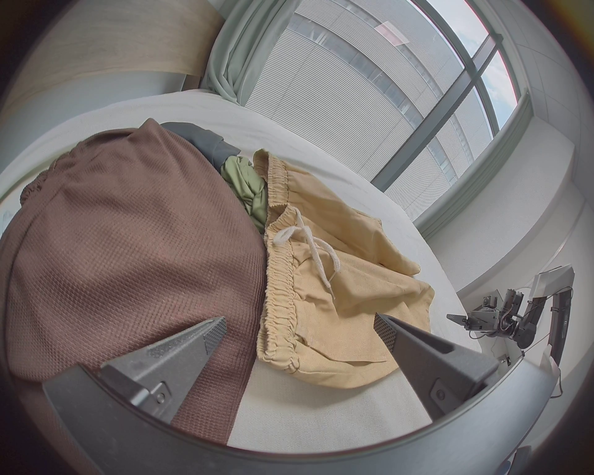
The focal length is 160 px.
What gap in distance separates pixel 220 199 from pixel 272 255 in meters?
0.083

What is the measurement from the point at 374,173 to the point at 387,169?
130 mm

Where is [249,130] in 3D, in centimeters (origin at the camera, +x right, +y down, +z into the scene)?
(-15.9, -36.2, 47.0)

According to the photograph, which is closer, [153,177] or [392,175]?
[153,177]

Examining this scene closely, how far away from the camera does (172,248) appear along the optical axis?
9.3cm

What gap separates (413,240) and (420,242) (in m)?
0.187

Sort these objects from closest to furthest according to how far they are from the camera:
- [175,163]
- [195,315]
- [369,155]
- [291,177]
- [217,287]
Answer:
[195,315] → [217,287] → [175,163] → [291,177] → [369,155]

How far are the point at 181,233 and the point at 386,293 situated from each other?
26.7 centimetres

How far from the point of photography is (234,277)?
0.382ft

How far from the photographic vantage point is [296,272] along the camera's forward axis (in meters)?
0.161

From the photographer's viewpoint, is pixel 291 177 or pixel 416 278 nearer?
pixel 291 177

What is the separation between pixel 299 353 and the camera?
110mm

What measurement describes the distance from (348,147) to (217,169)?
49.90 inches

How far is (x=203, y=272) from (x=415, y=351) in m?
0.128

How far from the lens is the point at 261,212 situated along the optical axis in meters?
0.206

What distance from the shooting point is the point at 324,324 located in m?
0.156

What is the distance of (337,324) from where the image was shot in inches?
6.89

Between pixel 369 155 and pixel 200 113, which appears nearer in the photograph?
pixel 200 113

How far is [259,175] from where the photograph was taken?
233 mm

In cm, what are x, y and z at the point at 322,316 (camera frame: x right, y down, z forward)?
(2.7, 8.3, 15.7)

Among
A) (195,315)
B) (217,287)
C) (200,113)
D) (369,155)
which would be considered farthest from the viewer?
(369,155)

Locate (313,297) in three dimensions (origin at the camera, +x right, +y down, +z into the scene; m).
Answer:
(0.017, 0.060, 0.155)

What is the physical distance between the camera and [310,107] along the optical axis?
2.977 ft
